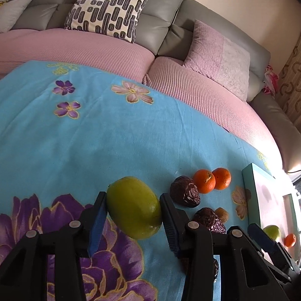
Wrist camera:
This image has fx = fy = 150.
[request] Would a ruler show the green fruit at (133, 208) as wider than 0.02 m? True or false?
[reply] True
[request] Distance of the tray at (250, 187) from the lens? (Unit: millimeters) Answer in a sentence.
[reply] The tray at (250, 187) lies at roughly 223 mm from the camera.
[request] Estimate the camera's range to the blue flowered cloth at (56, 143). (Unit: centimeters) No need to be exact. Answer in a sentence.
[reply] The blue flowered cloth at (56, 143) sits 17 cm from the camera.
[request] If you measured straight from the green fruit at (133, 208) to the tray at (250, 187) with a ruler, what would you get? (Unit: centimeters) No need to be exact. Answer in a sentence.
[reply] Between the green fruit at (133, 208) and the tray at (250, 187), the distance is 26 cm.
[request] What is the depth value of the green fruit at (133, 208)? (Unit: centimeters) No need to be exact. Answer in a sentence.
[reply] The camera is separated from the green fruit at (133, 208) by 10 cm.
